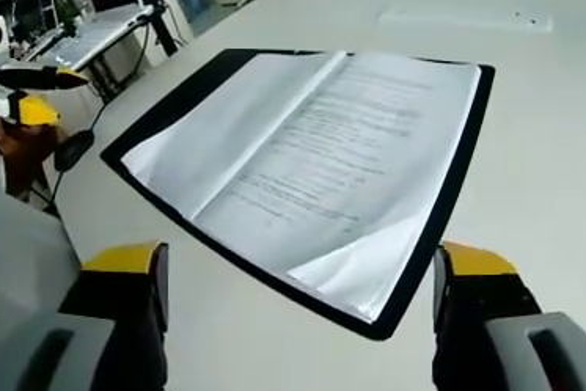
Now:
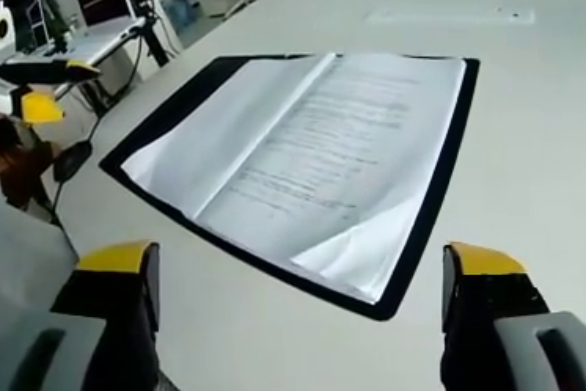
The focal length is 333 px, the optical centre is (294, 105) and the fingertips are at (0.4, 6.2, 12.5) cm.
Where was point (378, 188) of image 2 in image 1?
[383, 200]
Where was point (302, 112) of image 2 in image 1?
[308, 113]
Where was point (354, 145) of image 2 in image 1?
[360, 152]
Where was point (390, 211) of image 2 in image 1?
[394, 226]
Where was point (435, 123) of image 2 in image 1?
[447, 132]
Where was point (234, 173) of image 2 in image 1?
[235, 175]
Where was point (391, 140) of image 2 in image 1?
[400, 149]
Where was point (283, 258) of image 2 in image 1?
[281, 269]
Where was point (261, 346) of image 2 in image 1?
[255, 358]
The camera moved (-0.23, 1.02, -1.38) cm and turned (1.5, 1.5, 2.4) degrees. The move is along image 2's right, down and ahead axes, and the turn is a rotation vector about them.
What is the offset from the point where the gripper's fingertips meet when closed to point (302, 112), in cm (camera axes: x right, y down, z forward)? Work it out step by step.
Same point in image 1: (308, 113)
Lens distortion: small
Without the rotation = (308, 113) rotated by (-1.5, -1.5, -2.4) degrees = (300, 121)
Shift in y = 121 - 112 = 9 px, too small to triangulate
Depth by eye ~ 37.8 cm
Right of the camera = (x - centre x) * depth / focal length = (302 - 294) * 37.8 / 333 = 0.9 cm
Down from the camera = (y - centre y) * depth / focal length = (112 - 105) * 37.8 / 333 = 0.8 cm
From the fingertips = (right, down, depth) - fingertips = (0.9, 0.8, 37.8) - (0.4, 6.2, 12.5) = (0.5, -5.4, 25.3) cm
Would the fingertips close on that exact spot? no
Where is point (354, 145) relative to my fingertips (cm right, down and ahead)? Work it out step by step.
Same point in image 1: (360, 152)
Lens distortion: small
Without the rotation = (360, 152) rotated by (-1.5, -1.5, -2.4) degrees = (353, 158)
Shift in y = 158 - 145 = 13 px
Pixels from centre = 158 - 105 = 53 px
Depth = (focal length * move down - pixels from centre * move ahead) / shift = (333 * 1.02 - 53 * (-1.38)) / 13 = (339.66 - (-73.14)) / 13 = 412.8 / 13 = 31.8 cm
Right of the camera = (x - centre x) * depth / focal length = (354 - 294) * 31.8 / 333 = 5.7 cm
Down from the camera = (y - centre y) * depth / focal length = (145 - 105) * 31.8 / 333 = 3.8 cm
From the fingertips = (right, down, depth) - fingertips = (5.7, 3.8, 31.8) - (0.4, 6.2, 12.5) = (5.3, -2.4, 19.3) cm
Would the fingertips close on that exact spot? no
